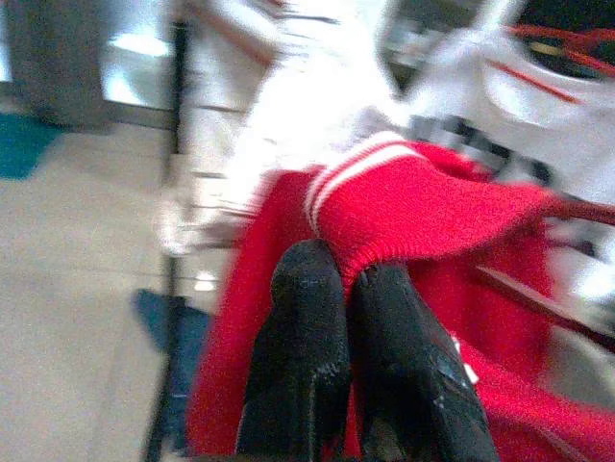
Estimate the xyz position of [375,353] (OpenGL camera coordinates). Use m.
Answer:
(0.010, -0.019, -0.063)

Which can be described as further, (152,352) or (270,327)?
(152,352)

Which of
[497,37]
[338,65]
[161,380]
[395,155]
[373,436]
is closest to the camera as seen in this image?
[373,436]

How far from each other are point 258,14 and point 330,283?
415 millimetres

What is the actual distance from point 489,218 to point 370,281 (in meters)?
0.037

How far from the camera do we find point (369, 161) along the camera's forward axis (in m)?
0.101

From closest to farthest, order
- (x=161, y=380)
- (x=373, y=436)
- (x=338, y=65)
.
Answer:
1. (x=373, y=436)
2. (x=338, y=65)
3. (x=161, y=380)

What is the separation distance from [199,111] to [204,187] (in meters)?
0.090

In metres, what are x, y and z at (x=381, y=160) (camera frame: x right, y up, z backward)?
(0.019, 0.019, -0.102)

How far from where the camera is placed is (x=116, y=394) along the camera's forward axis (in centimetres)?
82.1

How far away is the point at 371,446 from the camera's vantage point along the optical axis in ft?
0.200

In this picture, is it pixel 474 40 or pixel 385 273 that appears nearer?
pixel 385 273

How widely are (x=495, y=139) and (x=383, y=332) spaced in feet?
1.770

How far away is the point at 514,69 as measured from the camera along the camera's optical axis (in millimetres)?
482

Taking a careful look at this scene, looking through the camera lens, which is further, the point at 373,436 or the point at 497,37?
the point at 497,37

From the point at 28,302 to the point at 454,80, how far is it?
1004 millimetres

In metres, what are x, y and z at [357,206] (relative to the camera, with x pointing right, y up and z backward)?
(0.010, 0.006, -0.086)

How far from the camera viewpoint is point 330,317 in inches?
2.51

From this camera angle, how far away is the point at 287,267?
73 mm

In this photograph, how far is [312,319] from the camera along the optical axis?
63 mm

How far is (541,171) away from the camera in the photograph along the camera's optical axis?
1.703ft

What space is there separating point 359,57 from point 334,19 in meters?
0.038

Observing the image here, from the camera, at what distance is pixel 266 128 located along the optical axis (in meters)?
0.363
